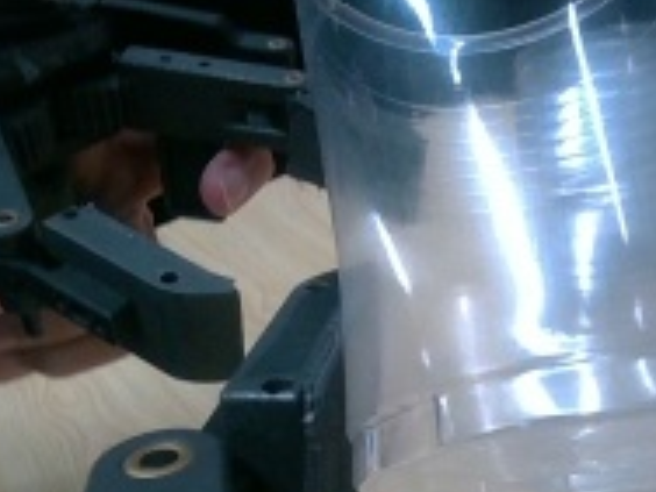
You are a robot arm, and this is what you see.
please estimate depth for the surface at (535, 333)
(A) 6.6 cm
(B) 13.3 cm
A

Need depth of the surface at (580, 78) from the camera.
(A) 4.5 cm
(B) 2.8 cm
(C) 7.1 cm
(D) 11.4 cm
C

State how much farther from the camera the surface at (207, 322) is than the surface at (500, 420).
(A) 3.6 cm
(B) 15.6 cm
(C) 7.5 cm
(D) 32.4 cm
C

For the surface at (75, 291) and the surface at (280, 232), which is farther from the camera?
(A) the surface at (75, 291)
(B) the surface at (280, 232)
B

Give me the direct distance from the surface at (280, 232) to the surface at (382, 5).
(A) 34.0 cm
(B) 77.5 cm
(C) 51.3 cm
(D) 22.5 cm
C

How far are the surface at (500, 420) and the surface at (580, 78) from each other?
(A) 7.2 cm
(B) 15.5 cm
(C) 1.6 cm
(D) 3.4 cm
D

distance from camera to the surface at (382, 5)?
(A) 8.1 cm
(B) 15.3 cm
A

